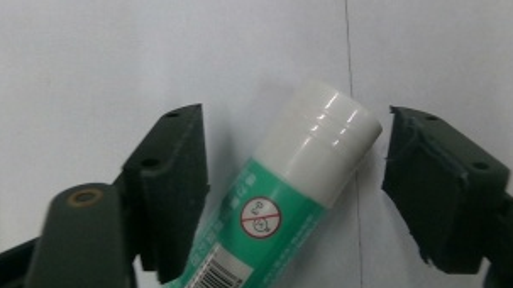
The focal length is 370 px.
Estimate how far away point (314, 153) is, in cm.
8.8
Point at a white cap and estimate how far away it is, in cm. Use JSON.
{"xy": [324, 132], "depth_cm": 8.8}
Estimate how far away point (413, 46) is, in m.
0.11
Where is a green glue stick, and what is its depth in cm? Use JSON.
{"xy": [293, 177], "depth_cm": 8.8}
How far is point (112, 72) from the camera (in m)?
0.11
